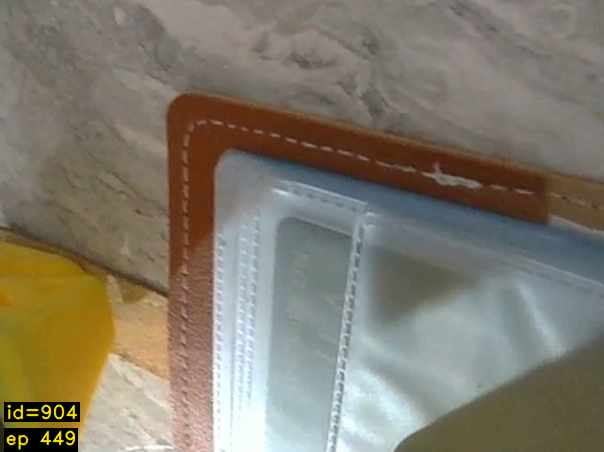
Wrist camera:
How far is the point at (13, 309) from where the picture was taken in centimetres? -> 9.7 cm
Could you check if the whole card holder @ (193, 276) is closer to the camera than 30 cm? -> yes
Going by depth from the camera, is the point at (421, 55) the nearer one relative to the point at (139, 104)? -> yes
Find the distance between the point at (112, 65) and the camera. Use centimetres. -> 10.6 cm
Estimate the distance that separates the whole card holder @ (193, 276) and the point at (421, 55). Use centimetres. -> 5.3 cm
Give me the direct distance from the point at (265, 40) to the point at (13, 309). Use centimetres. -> 5.8 cm
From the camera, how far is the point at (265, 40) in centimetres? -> 9.0 cm
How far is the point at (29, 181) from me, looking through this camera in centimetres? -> 12.9 cm
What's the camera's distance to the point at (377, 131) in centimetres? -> 8.6 cm
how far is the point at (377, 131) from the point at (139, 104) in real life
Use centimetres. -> 4.4 cm
